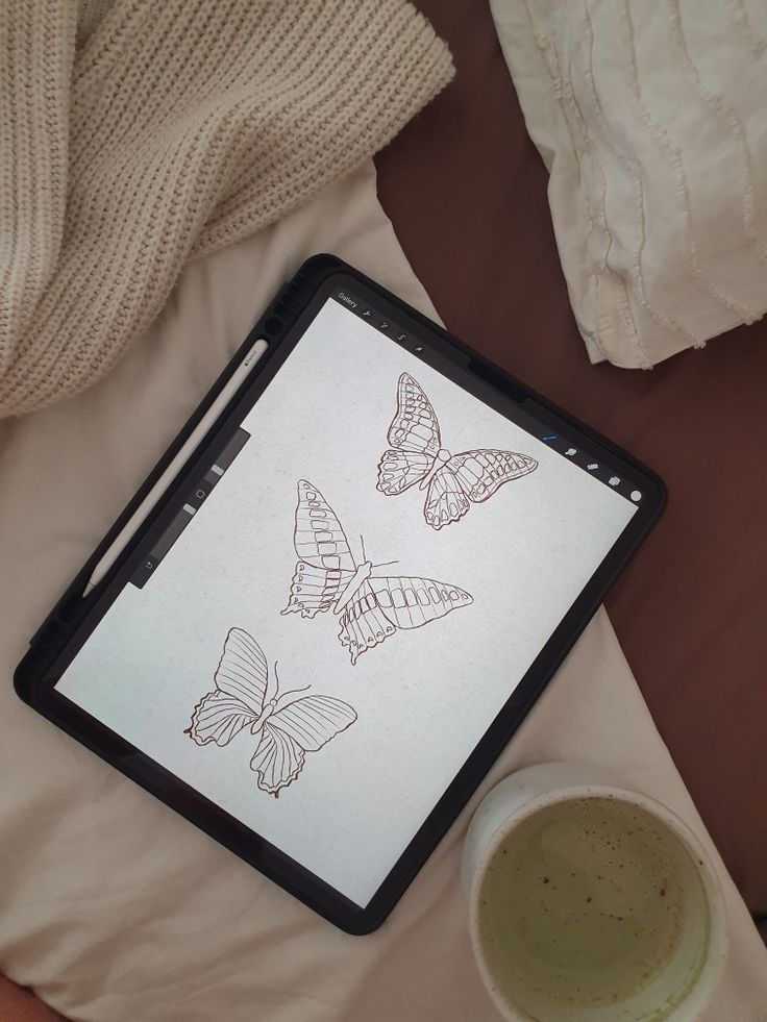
how far away is the ceramic mug at pixel [695, 898] from the camera in this shot
around 521 mm
The apple pencil at pixel [174, 466] is how far from the camera?
around 574 mm
Measure the width of the green matcha drink at pixel [589, 908] from the image.
around 104 mm
is the ceramic mug at pixel [695, 898] thinner than 300 mm across
True or false?
true
Could you tell me how long the apple pencil at pixel [174, 466] is in the real world?
around 154 mm
Give your best guess for how wide the tablet at pixel [343, 595] is.
around 218 mm
